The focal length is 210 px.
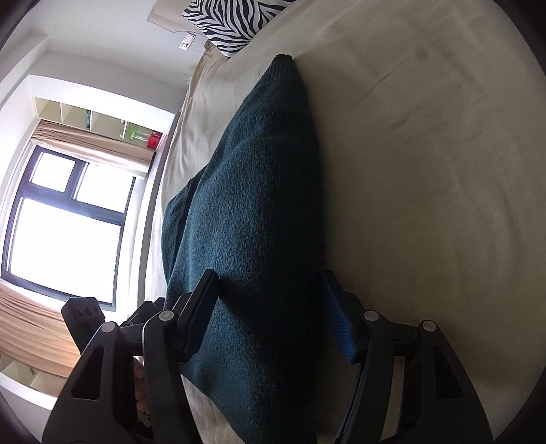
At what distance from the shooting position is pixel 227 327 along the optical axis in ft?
0.38

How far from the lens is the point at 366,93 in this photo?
0.14 meters

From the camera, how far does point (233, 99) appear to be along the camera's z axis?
37.6 centimetres

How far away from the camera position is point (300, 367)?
0.323 ft

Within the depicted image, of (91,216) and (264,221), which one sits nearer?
(264,221)

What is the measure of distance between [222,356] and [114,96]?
7.569 feet

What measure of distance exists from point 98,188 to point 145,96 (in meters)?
1.41

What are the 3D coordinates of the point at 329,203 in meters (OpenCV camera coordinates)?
(0.045, -0.013, 0.149)

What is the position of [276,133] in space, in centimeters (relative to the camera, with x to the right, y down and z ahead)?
(0.7, -6.7, 15.2)

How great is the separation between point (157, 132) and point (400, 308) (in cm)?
272.7

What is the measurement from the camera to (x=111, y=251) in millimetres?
2199

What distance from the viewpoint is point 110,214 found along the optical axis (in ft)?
7.26

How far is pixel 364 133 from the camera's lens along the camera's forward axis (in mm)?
137

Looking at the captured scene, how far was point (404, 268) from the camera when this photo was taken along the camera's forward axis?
97 millimetres

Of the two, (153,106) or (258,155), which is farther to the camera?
(153,106)

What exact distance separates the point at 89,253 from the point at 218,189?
2.90m
